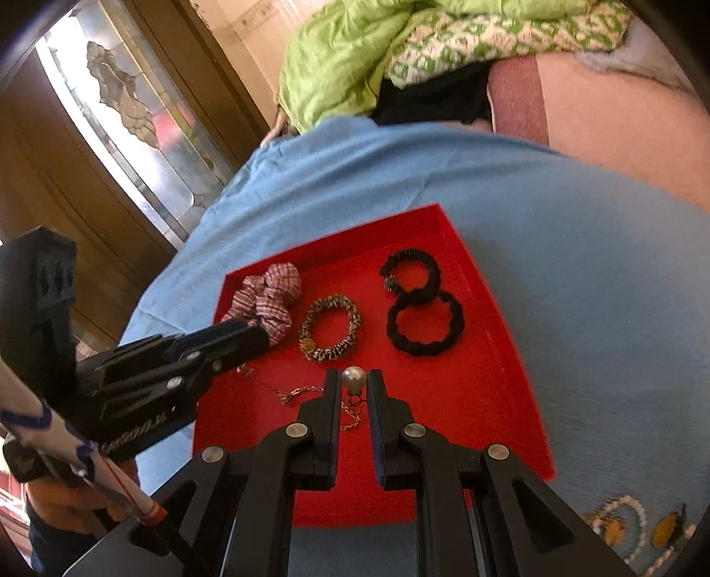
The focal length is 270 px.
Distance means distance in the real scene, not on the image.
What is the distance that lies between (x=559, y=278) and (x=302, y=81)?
0.598m

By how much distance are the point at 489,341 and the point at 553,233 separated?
0.142m

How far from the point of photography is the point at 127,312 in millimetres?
681

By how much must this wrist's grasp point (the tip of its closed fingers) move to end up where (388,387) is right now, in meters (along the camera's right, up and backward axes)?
(0.026, -0.020, -0.054)

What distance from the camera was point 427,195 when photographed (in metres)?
0.299

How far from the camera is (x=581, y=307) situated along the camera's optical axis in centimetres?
15.8

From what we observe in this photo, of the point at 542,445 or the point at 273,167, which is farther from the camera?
the point at 273,167

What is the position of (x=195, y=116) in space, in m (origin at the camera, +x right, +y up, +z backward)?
(-0.541, 0.664, -0.660)

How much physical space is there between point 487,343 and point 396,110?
0.482m

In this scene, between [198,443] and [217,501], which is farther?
[198,443]

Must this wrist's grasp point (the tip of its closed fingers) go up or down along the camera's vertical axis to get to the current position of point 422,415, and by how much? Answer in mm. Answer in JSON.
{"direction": "down", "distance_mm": 35}

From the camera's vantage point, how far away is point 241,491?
2.47 inches

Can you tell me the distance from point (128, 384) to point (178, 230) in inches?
35.30

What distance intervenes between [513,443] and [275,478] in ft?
0.479

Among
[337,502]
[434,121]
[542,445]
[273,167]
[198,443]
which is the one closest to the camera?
[542,445]

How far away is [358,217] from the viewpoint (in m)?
0.313

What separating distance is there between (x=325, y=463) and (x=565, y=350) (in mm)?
180

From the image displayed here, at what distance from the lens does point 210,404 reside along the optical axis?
7.85 inches

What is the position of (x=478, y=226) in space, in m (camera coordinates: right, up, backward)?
(0.130, 0.081, -0.246)

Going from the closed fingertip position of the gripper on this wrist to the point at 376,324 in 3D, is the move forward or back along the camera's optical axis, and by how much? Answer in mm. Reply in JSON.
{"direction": "forward", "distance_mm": 87}

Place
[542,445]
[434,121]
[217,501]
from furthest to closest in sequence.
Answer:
[434,121], [542,445], [217,501]

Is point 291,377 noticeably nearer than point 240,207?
Yes

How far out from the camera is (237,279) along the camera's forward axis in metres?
0.280

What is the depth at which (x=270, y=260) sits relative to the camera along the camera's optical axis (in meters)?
0.267

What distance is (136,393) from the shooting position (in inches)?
3.38

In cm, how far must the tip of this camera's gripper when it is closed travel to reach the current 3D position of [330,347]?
7.7

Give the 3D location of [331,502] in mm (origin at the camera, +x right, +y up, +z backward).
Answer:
(-12, -130, -147)
